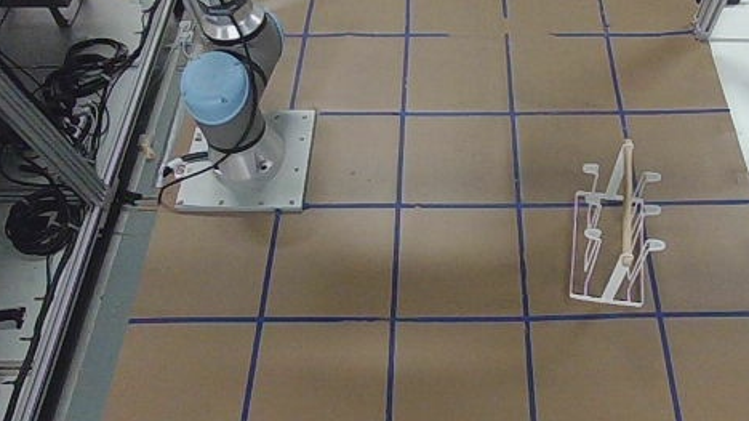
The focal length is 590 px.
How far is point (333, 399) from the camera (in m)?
0.99
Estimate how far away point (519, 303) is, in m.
1.07
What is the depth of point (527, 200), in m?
1.18
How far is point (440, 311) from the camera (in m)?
1.07
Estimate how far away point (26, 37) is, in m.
2.34
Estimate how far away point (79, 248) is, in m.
1.88
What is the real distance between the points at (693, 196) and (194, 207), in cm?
99.7
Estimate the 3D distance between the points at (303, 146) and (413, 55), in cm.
35.6
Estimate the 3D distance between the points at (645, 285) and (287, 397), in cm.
66.6
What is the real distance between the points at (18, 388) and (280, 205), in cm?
111.6
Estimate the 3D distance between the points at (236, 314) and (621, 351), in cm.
68.9
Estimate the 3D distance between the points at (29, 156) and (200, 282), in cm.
136.0
